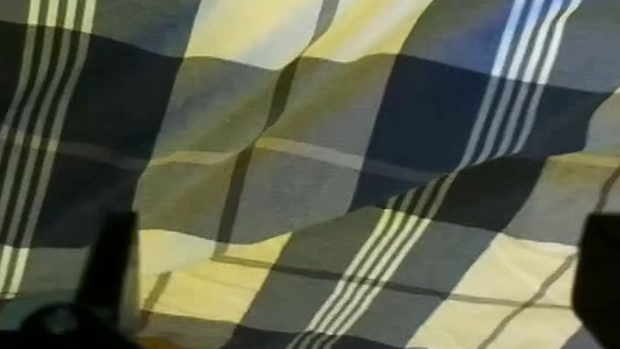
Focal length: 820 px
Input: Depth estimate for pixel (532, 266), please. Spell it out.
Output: Sixty-nine centimetres
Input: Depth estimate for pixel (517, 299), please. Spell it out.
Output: Seventy-one centimetres
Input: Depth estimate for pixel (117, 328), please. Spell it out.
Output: Twelve centimetres
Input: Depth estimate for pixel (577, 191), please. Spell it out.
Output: Sixty-five centimetres
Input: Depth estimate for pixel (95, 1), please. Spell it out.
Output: Forty-six centimetres
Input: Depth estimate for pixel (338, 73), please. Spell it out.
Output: Fifty-three centimetres
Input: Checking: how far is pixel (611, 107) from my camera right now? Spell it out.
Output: Fifty-nine centimetres
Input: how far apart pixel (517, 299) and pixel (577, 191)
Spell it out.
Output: Eleven centimetres
